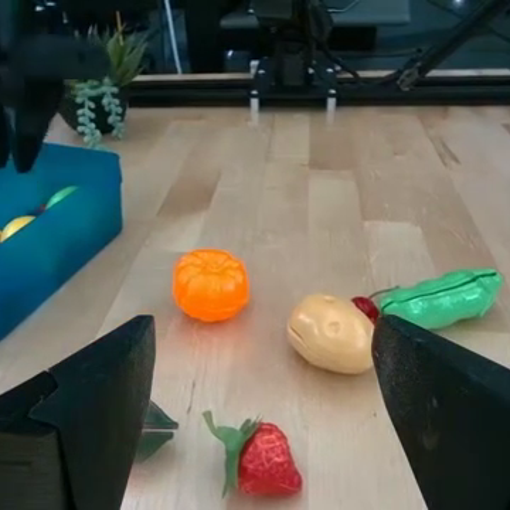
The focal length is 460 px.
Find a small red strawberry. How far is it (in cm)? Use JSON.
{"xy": [364, 303], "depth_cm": 29.0}
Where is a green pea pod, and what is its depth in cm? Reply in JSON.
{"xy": [452, 298], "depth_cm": 28.0}
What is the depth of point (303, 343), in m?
0.265
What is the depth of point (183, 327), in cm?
30.9
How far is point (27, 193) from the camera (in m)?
0.440
